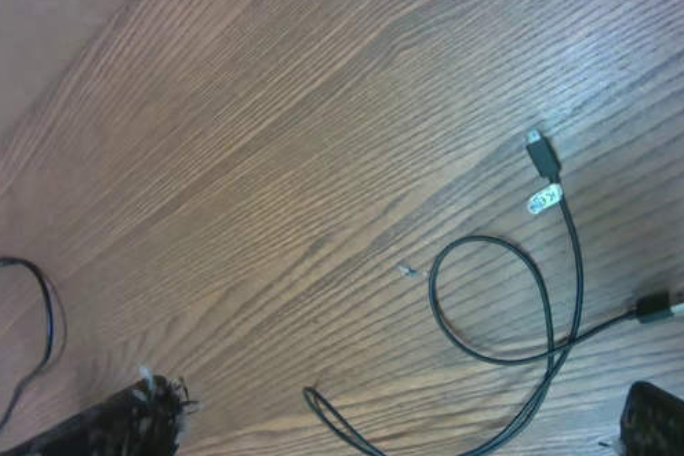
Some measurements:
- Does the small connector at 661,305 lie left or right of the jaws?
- Going by the photo, right.
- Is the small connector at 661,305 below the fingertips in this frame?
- No.
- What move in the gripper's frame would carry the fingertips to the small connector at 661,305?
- You'd move 141 mm to the right, 66 mm down and 140 mm forward.
